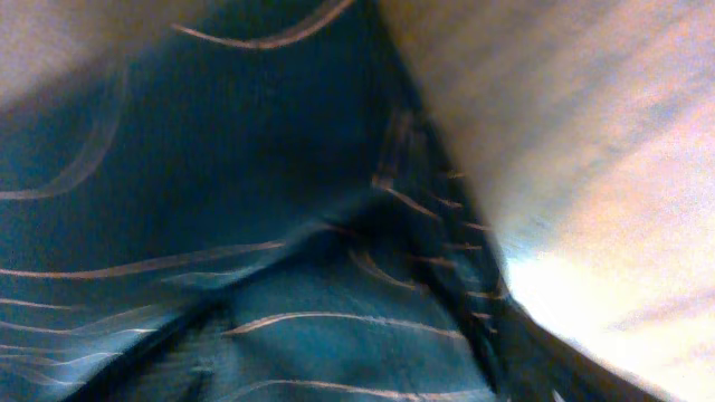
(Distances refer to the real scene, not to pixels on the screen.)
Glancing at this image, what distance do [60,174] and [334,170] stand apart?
0.062m

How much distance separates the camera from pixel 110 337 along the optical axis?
102 mm

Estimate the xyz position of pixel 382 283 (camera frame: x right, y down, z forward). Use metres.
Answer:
(0.008, 0.022, 0.096)

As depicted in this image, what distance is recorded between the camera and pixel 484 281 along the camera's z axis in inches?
3.76

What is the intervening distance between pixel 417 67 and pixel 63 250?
95mm

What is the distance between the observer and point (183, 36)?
0.227 ft

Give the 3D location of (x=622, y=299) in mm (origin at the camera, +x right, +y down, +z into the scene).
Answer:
(74, 28, 99)

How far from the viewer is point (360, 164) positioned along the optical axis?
0.269 ft

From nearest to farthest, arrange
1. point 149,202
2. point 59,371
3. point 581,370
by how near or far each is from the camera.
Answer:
point 581,370
point 149,202
point 59,371

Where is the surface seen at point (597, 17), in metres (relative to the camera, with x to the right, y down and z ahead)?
(0.046, -0.034, 0.068)

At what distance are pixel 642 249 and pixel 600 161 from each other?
0.031 m

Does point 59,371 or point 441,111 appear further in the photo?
point 59,371

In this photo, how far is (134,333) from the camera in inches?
3.97

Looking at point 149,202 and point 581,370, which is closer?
point 581,370

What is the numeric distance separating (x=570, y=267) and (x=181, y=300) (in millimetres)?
103

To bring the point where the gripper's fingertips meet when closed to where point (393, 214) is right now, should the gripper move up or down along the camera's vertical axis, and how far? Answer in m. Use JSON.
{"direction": "up", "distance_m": 0.031}

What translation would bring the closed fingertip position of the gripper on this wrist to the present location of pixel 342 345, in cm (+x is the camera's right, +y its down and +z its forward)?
(-0.3, 0.8, 1.2)

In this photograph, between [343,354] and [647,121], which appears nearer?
[647,121]

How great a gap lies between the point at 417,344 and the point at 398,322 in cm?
1.1

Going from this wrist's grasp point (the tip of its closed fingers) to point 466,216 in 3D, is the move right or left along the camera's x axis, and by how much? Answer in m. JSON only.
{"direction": "right", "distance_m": 0.027}

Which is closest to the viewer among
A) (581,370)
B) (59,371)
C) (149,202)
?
(581,370)

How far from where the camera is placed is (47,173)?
0.264ft

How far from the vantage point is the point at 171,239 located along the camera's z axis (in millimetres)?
89

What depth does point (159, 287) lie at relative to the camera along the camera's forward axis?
0.096 m

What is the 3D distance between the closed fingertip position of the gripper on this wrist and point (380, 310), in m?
0.010

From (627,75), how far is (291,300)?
93 millimetres

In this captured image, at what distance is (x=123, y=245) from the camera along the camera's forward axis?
0.294 feet
